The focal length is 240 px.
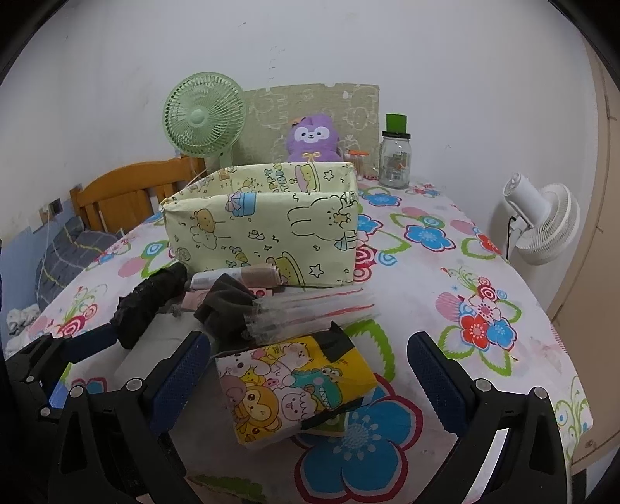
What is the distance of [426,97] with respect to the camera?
1.640ft

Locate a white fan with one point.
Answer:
(543, 225)

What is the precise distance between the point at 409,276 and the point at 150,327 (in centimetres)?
26.4

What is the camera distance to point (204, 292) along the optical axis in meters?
0.226

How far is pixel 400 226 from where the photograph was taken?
355 millimetres

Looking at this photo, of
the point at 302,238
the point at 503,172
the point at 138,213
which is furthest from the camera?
the point at 138,213

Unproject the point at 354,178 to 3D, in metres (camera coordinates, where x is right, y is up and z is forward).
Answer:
(0.046, 0.087, 0.224)

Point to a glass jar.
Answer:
[394,163]

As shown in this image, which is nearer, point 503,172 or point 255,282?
point 255,282

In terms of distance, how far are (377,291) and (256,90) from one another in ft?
2.215

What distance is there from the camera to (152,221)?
455 millimetres

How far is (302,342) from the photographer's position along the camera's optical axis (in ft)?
0.416

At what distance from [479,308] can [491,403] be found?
18.7 centimetres

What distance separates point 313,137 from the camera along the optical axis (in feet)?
1.777

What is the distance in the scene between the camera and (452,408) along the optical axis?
0.201 feet

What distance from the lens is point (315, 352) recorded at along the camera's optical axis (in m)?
0.121

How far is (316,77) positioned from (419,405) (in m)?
0.743

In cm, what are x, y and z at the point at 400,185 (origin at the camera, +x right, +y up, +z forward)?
(22.6, 19.5, 53.1)

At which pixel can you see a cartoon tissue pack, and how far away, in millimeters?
[295,388], 100 millimeters

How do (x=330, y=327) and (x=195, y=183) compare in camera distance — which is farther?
(x=195, y=183)
